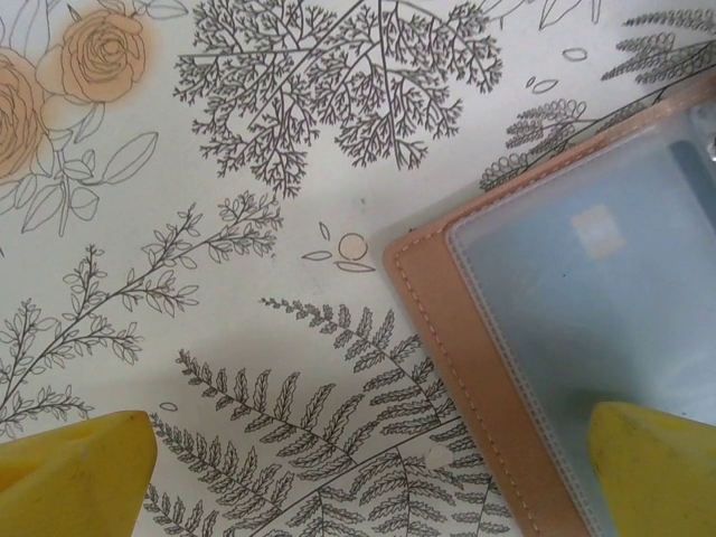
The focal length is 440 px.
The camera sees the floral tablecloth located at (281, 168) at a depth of 12 cm.
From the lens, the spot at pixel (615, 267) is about 10 cm away.
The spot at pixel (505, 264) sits 11 cm from the camera.
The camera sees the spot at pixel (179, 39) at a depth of 12 cm.
